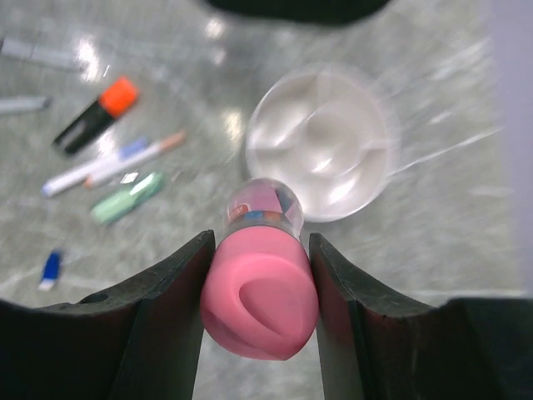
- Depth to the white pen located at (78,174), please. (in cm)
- 36.3 cm.
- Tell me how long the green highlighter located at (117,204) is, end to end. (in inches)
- 3.4 in.
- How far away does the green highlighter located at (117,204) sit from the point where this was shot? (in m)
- 0.370 m.
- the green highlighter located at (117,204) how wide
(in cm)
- 2.3 cm.
